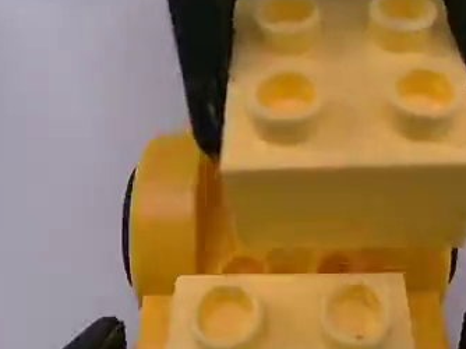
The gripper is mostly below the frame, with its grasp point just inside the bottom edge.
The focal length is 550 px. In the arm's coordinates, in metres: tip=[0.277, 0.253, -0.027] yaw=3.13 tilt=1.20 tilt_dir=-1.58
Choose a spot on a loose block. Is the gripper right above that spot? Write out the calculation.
Loose block: pixel (359, 203)
Where the gripper would land: (300, 346)
Error right in the picture ≈ 0.008 m
Error up in the picture ≈ 0.004 m
Picture right, in the arm's axes = (cos(yaw), sin(yaw)) = (cos(3.13), sin(3.13)) = (-1.000, 0.012)
Picture up, in the arm's axes = (-sin(yaw), cos(yaw)) = (-0.012, -1.000)
Move = error right × picture right + error up × picture up = 0.008 × (-1.000, 0.012) + 0.004 × (-0.012, -1.000) = (-0.008, -0.004) m
Goal = tip + move = (0.277, 0.253) + (-0.008, -0.004) = (0.269, 0.249) m
Distance to move = √((-0.008)² + (-0.004)²) = 0.009 m
Lined up (within 0.02 m)? 0.009 < 0.02, so yes
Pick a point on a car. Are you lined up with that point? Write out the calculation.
Car: pixel (168, 217)
Where the gripper would land: (300, 346)
Error right in the picture ≈ -0.022 m
Error up in the picture ≈ 0.015 m
Picture right, in the arm's axes = (cos(yaw), sin(yaw)) = (cos(3.13), sin(3.13)) = (-1.000, 0.012)
Picture up, in the arm's axes = (-sin(yaw), cos(yaw)) = (-0.012, -1.000)
Move = error right × picture right + error up × picture up = -0.022 × (-1.000, 0.012) + 0.015 × (-0.012, -1.000) = (0.022, -0.015) m
Goal = tip + move = (0.277, 0.253) + (0.022, -0.015) = (0.299, 0.238) m
Distance to move = √(0.022² + (-0.015)²) = 0.027 m
Lined up (within 0.02 m)? 0.027 ≥ 0.02, so no
